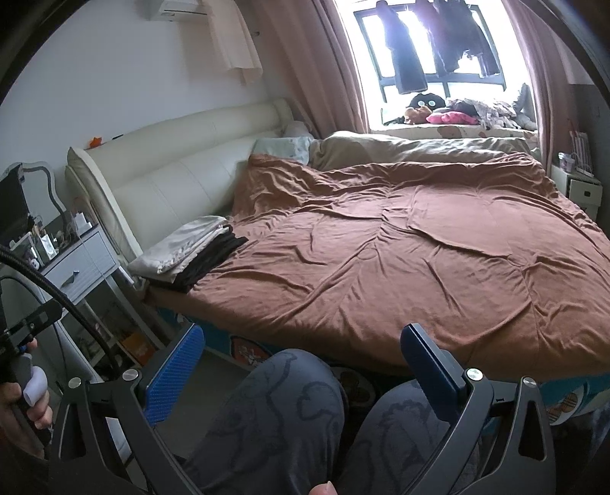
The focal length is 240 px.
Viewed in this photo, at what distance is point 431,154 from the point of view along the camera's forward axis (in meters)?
0.99

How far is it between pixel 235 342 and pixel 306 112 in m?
1.69

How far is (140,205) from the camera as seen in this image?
0.83 meters

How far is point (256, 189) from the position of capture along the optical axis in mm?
1170

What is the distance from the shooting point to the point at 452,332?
30.3 centimetres

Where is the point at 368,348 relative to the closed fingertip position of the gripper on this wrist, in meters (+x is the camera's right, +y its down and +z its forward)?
(0.106, 0.111, 0.222)

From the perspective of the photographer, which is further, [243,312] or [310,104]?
[310,104]

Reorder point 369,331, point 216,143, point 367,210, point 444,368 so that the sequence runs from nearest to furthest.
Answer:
point 444,368, point 369,331, point 367,210, point 216,143

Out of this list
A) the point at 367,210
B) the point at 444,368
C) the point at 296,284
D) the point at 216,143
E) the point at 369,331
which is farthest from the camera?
the point at 216,143

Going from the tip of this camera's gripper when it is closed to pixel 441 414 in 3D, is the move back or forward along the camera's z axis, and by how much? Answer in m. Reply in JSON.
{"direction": "back", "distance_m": 0.064}

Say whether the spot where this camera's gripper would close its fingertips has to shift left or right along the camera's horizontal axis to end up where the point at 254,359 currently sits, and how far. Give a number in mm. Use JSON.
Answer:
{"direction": "left", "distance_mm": 132}

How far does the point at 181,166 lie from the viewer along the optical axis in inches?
40.18

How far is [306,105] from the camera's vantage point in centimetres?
155.2

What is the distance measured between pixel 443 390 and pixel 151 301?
37.41 inches

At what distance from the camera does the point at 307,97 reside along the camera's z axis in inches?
57.93

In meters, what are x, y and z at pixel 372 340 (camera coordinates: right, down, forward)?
(0.112, 0.136, 0.352)

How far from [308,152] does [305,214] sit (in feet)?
2.08

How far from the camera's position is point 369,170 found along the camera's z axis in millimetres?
1057

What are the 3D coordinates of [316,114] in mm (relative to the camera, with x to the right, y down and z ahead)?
(104, -1074, 1532)

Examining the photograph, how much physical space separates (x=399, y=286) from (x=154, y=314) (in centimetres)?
92.4

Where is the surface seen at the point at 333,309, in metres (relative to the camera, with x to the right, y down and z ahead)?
(0.057, 0.099, 0.431)

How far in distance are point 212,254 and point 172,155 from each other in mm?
695

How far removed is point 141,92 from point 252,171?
84.5 cm

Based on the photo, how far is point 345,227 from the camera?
2.420ft

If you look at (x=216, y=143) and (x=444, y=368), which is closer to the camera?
(x=444, y=368)

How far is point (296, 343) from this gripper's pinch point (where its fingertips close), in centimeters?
32.8

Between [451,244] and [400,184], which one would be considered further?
[400,184]
